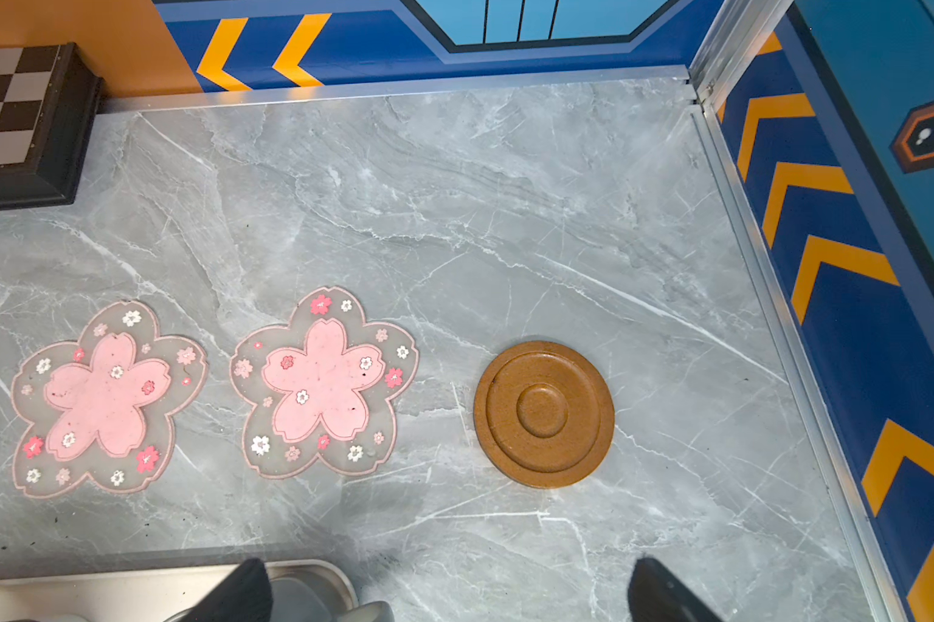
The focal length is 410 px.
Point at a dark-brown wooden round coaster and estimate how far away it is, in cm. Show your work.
Pixel: (543, 413)
Opposite edges: (544, 342), (544, 488)
Size in pixels = 488 - 342 = 146 px
True size: about 10.7 cm
Depth = focal length * true size / size in pixels = 410 * 10.7 / 146 = 30.0 cm
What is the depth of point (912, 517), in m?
0.320
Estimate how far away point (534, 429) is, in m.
0.321
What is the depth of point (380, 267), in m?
0.375
